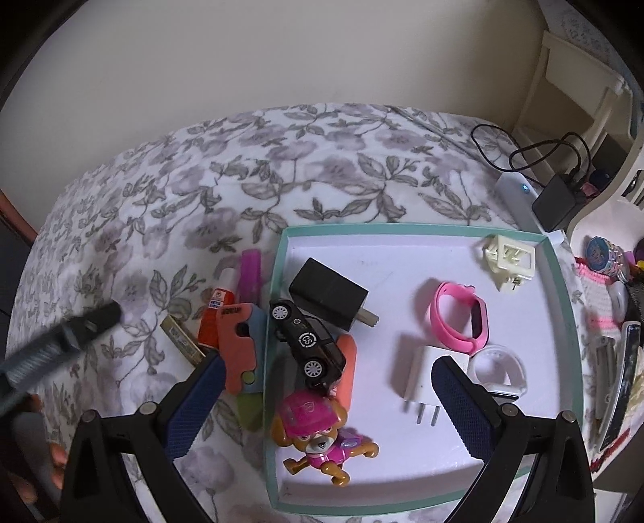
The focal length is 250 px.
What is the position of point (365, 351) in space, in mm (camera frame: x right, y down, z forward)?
(31, 54, 190)

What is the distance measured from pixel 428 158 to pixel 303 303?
0.263m

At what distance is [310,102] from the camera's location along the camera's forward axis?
0.371 metres

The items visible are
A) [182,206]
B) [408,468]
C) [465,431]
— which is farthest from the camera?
[182,206]

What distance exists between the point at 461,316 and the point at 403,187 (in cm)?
15.6

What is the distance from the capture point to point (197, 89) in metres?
0.322

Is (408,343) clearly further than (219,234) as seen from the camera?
No

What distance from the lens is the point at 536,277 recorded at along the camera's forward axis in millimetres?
204

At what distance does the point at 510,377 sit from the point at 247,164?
15.06 inches

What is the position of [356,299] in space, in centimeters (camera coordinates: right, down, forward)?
(2.1, 1.1, 17.0)

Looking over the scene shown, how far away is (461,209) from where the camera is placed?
0.811 ft

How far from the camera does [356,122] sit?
32.7cm

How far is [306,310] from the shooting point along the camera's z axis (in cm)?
19.2

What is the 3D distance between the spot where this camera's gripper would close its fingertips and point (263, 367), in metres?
0.069

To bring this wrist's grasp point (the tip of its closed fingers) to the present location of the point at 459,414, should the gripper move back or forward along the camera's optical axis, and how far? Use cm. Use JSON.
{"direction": "back", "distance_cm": 5.4}

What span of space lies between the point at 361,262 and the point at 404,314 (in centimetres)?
6.1

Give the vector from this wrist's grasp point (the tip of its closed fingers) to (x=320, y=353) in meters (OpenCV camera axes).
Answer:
(-0.005, 0.005, 0.013)

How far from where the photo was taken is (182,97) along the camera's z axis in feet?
1.078

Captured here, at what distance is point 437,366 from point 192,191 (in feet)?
1.103

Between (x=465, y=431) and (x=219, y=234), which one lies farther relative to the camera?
(x=219, y=234)

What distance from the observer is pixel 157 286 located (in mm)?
231

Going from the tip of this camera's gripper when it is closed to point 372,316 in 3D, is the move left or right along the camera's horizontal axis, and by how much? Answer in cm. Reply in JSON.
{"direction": "right", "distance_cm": 3.3}

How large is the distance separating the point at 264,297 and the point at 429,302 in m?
0.146

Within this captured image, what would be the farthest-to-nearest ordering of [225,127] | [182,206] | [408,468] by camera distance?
[225,127]
[182,206]
[408,468]

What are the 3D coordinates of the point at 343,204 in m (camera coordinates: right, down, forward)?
(0.019, -0.083, 0.253)

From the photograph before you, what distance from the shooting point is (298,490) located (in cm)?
14.6
